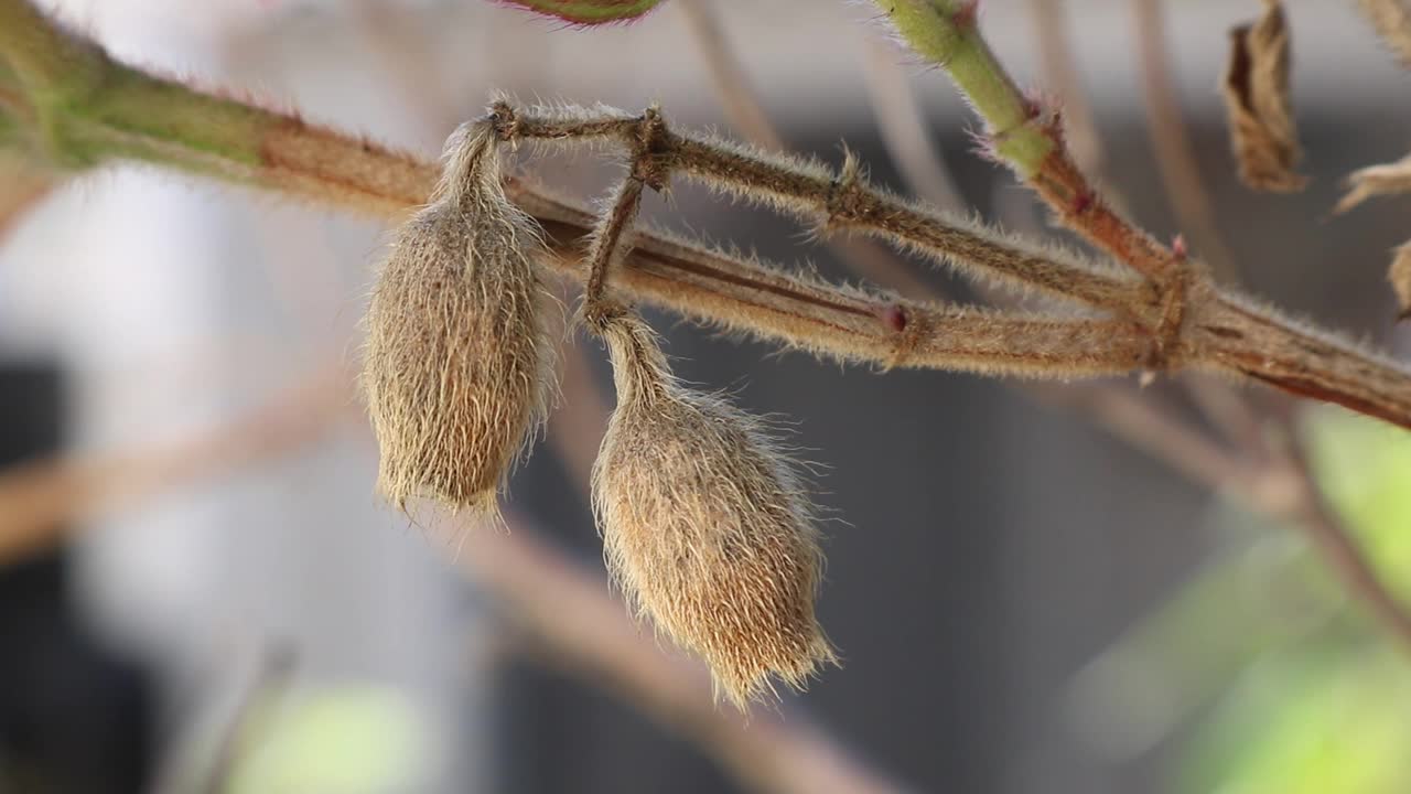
What's the z-distance of the hanging seed pod at pixel (706, 523) from the camera? [centimetres] Just the number.
8.8
Who's closer to the camera, the surface at (1304, 502) or the surface at (243, 148)?
surface at (243, 148)
Depth to the surface at (53, 86), please. [centimetres] Just the number.
9.2
Tell me the distance from the viewpoint to the surface at (101, 119). [centimetres] Just the number.
9.2
Estimate the distance that separates the hanging seed pod at pixel (706, 523) and the surface at (101, 119). [centimetres] Just the number.
3.2
